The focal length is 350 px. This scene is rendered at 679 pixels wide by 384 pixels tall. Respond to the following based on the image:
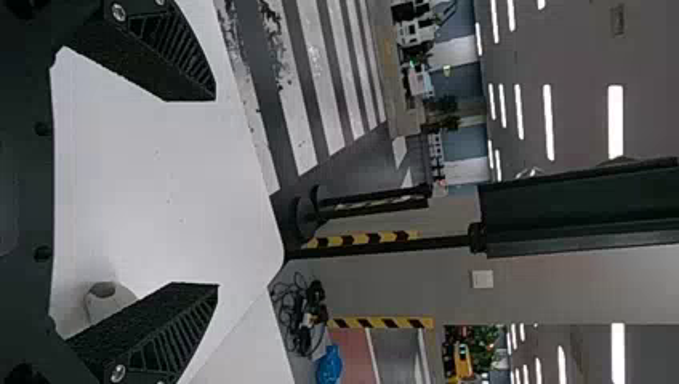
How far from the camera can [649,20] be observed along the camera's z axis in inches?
107.78

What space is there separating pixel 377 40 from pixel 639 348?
5.65 m

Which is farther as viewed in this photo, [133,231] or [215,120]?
[215,120]

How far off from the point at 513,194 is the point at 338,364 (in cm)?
186.0

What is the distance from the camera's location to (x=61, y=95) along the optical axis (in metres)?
0.32

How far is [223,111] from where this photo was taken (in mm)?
544

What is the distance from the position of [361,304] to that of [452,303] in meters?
0.64

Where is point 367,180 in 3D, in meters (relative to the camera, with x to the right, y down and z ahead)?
(0.290, -0.135, 4.483)

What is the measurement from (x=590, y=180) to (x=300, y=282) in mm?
1758

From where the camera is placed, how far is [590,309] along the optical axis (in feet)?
6.89

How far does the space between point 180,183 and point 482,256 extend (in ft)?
6.97

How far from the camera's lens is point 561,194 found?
1.38 meters

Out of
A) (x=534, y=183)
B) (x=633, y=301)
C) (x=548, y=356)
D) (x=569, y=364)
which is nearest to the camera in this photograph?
(x=534, y=183)

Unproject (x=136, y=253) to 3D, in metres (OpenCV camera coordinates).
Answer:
(-0.224, 0.068, 0.373)

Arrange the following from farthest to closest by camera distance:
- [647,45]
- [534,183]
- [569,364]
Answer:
[569,364], [647,45], [534,183]

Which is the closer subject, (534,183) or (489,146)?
(534,183)

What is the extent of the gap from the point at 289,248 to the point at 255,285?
1737 mm

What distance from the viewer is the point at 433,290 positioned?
2353 mm

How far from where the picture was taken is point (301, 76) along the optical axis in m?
2.82

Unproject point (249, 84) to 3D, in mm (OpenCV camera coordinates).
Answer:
(-566, -631, 2051)

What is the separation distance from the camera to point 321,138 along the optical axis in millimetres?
3057

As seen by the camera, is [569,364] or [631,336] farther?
[569,364]

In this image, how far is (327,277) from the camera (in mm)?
2560
